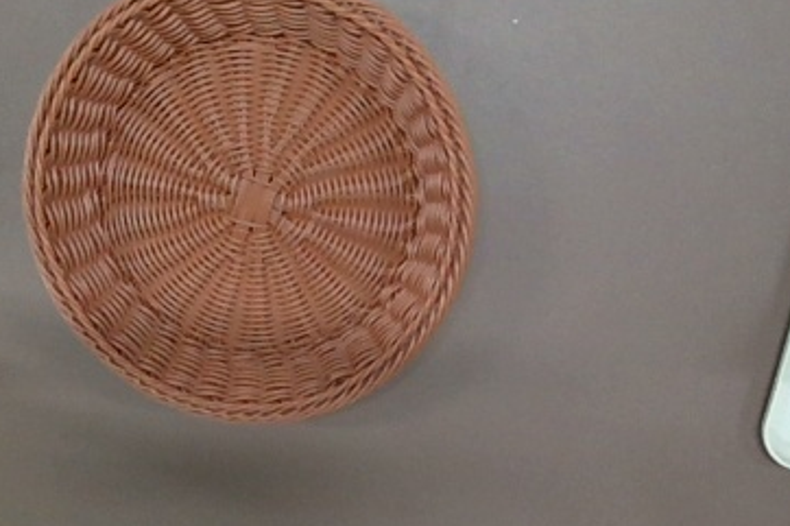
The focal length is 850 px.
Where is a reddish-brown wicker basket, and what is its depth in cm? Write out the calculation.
Pixel: (249, 175)
Opposite edges: (27, 190), (474, 190)
Apparent size = 474 − 27 = 447 px
True size ≈ 28.8 cm
Distance = focal length × true size ÷ apparent size = 850 × 28.8 ÷ 447 = 54.8 cm
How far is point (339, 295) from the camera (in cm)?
60.2
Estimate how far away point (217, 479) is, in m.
0.65
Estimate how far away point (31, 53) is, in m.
0.57
